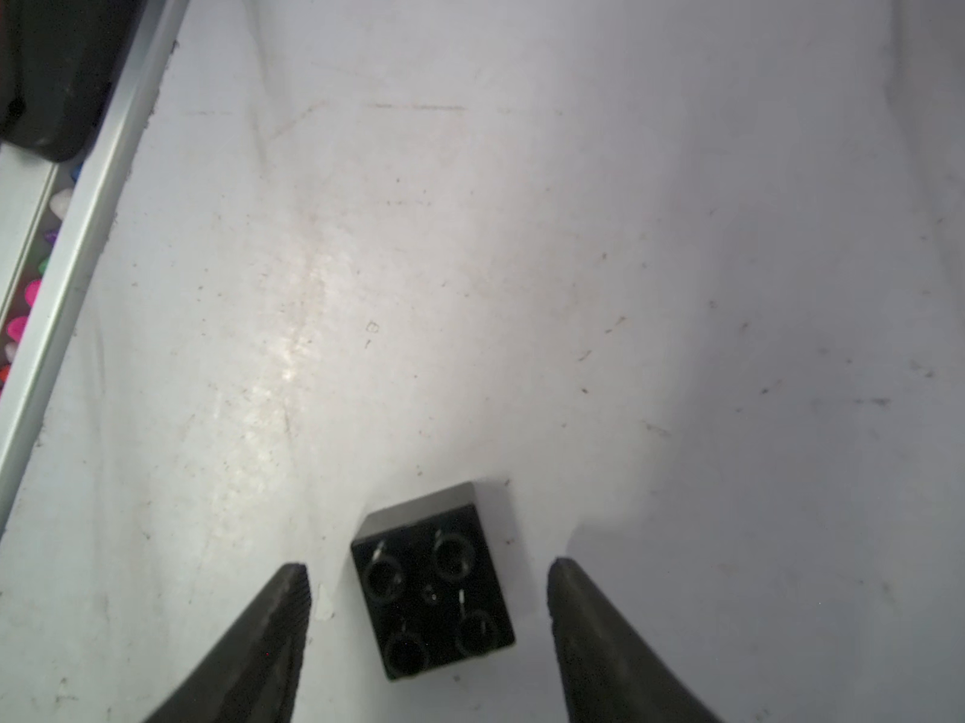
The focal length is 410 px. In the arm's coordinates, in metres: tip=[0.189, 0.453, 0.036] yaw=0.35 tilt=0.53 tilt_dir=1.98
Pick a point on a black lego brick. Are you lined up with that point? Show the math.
Black lego brick: pixel (430, 582)
Spot straight below the gripper: (426, 584)
Error right in the image: about 0.001 m
Error up in the image: about 0.001 m
Image right, in the arm's axes = (cos(yaw), sin(yaw)) = (cos(0.35), sin(0.35)) = (0.939, 0.343)
Image up, in the arm's axes = (-sin(yaw), cos(yaw)) = (-0.343, 0.939)
Move = error right * image right + error up * image up = 0.001 * (0.939, 0.343) + 0.001 * (-0.343, 0.939) = (0.001, 0.001) m
Target = tip + move = (0.189, 0.453) + (0.001, 0.001) = (0.190, 0.454) m
Distance to move = sqrt(0.001^2 + 0.001^2) = 0.001 m
Lined up (within 0.02 m)? 0.001 < 0.02, so yes
